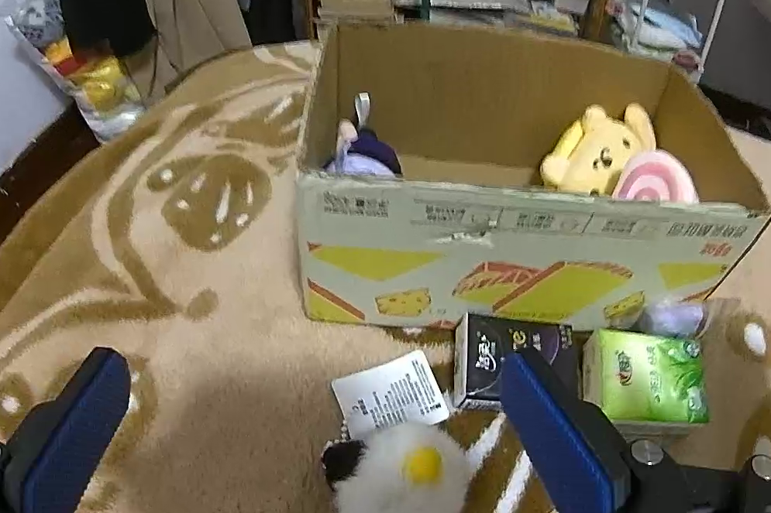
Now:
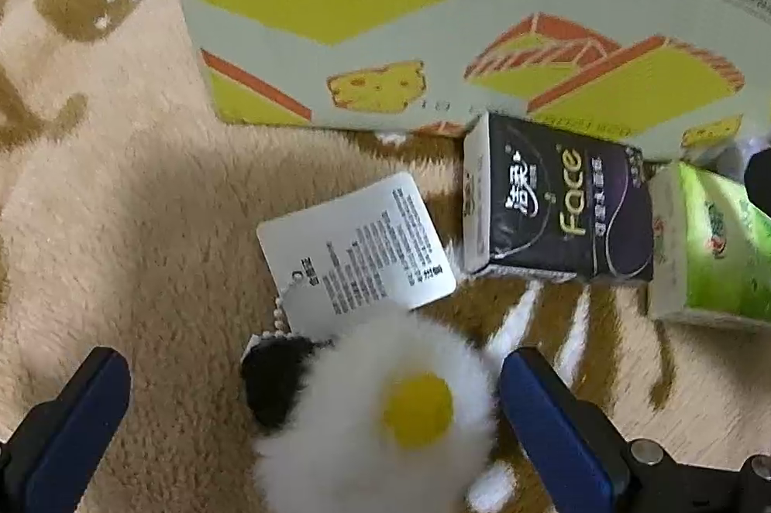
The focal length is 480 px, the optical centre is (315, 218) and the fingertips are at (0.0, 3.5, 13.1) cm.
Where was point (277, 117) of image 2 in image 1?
[344, 318]
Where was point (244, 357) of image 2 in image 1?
[322, 453]
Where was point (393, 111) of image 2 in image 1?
[413, 315]
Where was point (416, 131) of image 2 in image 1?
[427, 326]
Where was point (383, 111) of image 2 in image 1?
[407, 315]
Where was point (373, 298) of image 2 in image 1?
[400, 422]
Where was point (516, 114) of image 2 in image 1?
[486, 313]
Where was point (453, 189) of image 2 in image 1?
[449, 359]
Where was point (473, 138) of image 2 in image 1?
[460, 329]
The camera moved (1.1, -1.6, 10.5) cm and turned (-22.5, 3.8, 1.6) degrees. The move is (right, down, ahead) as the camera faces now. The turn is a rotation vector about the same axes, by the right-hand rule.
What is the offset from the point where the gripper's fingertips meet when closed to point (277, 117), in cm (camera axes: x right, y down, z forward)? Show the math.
In image 1: (344, 318)
Lens distortion: small
Corrected for the turn = (344, 318) rotated by (22.5, -3.8, -1.6) degrees = (312, 127)
Parallax in x = 312 − 277 = 35 px
Pixels from centre = 312 − 315 = -3 px
Depth = (focal length × move right − pixels from centre × move ahead) / parallax = (480 × 1.1 − (-3) × 10.5) / 35 = (528 − (-31.5)) / 35 = 559.5 / 35 = 16.0 cm
Right of the camera = (x − centre x) × depth / focal length = (277 − 315) × 16.0 / 480 = -1.3 cm
Down from the camera = (y − centre y) × depth / focal length = (117 − 218) × 16.0 / 480 = -3.4 cm
From the fingertips = (right, down, depth) − fingertips = (-1.3, -3.4, 16.0) − (0.0, 3.5, 13.1) = (-1.3, -6.9, 2.9) cm
Is that point where the fingertips would close? no
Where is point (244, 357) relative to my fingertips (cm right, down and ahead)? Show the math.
In image 1: (322, 453)
Lens distortion: too large to triangulate
Estimated depth ≈ 13.6 cm
Right of the camera ≈ -2.1 cm
Down from the camera ≈ 4.1 cm
From the fingertips = (right, down, depth) − fingertips = (-2.1, 4.1, 13.6) − (0.0, 3.5, 13.1) = (-2.1, 0.6, 0.5) cm
Is that point where the fingertips would close? maybe
